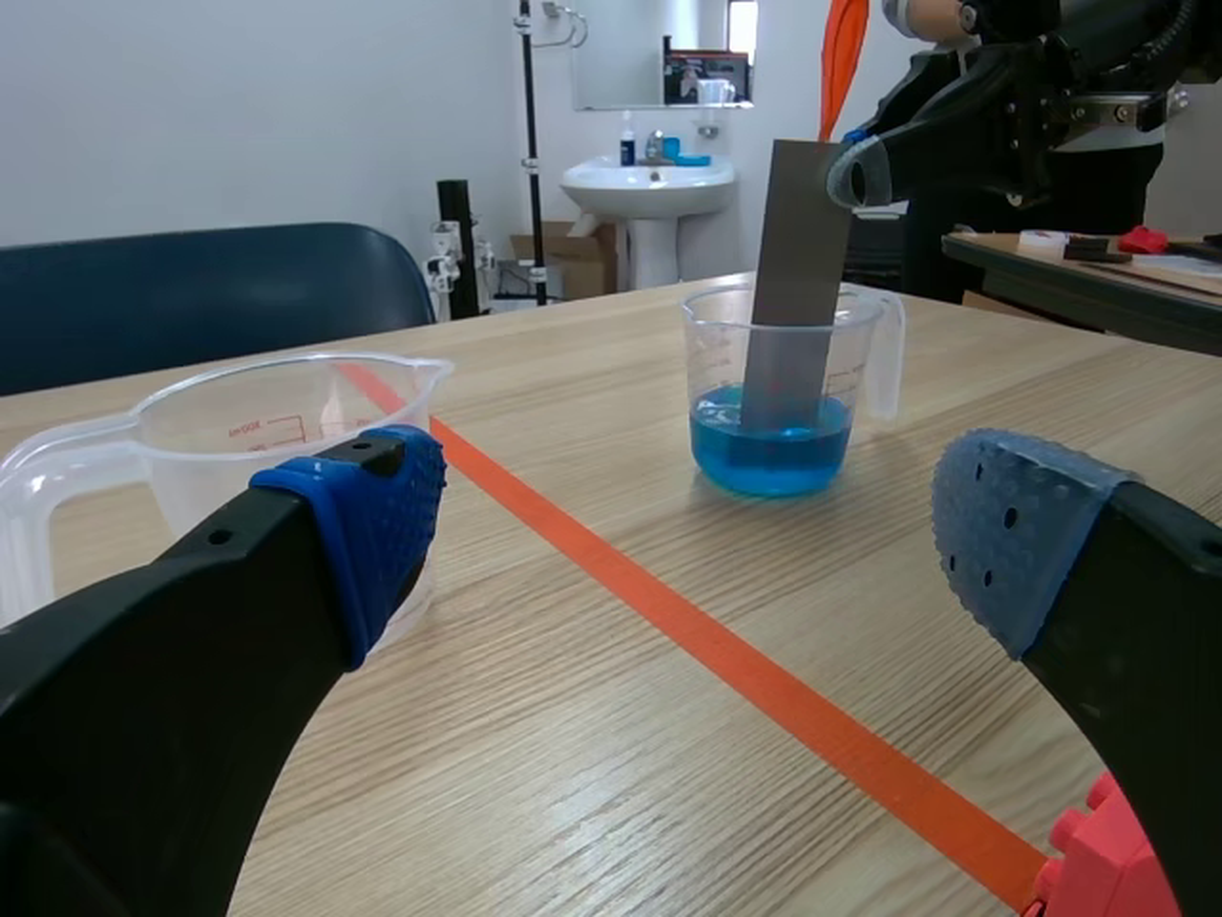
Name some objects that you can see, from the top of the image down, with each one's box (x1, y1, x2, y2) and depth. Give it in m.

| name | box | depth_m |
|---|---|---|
| wall mirror | [567, 0, 758, 111] | 2.676 |
| white pedestal sink | [561, 157, 737, 288] | 2.492 |
| cardboard box | [512, 222, 619, 300] | 2.745 |
| dark blue chair | [0, 224, 435, 395] | 0.624 |
| red object | [1119, 225, 1169, 254] | 0.982 |
| white tape roll | [1018, 231, 1069, 254] | 1.008 |
| clear plastic measuring cup | [684, 285, 905, 497] | 0.334 |
| clear plastic measuring cup | [0, 353, 453, 644] | 0.253 |
| orange tape strip | [344, 367, 1044, 911] | 0.185 |
| red object | [1029, 774, 1180, 917] | 0.144 |

